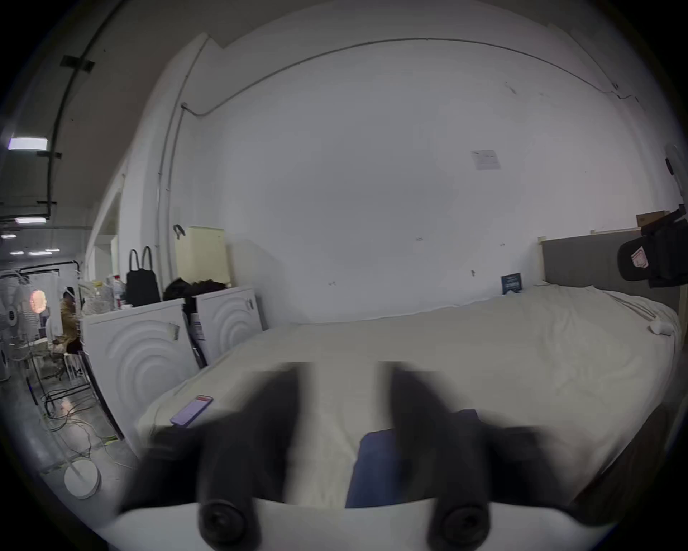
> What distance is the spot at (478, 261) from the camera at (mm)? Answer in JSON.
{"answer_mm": 1202}
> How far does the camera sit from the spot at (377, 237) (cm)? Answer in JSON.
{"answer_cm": 135.7}
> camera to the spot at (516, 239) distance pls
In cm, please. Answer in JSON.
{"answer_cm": 111.2}
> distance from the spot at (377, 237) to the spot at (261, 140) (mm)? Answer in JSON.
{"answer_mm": 1466}
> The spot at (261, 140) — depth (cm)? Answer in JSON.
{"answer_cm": 155.1}
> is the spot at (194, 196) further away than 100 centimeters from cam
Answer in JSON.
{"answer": true}
